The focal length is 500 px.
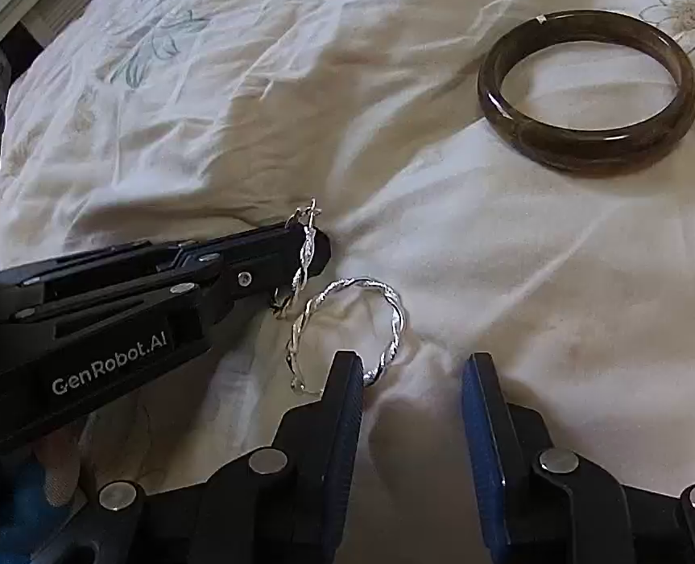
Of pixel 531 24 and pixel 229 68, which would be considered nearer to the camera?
pixel 531 24

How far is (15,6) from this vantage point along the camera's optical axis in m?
0.946

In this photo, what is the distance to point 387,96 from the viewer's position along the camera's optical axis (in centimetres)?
16.7

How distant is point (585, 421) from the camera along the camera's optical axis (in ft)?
0.338

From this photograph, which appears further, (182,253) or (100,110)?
(100,110)

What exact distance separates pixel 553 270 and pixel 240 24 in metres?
0.226

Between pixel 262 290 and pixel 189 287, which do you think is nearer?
pixel 189 287

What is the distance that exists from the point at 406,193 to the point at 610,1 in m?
0.116

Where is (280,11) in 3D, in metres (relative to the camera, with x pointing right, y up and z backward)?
(-0.041, 0.147, -0.244)

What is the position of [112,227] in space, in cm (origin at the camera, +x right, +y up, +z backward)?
(-10.1, 2.1, -19.4)

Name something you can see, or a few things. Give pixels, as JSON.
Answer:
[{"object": "dark brown bangle", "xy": [590, 94]}]

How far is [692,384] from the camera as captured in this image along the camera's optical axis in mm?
94

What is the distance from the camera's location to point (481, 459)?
85mm

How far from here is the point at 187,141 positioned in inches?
7.51

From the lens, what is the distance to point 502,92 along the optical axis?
0.498 ft

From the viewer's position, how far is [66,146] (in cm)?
26.4

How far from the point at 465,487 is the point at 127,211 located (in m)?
0.163

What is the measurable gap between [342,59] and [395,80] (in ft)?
0.071
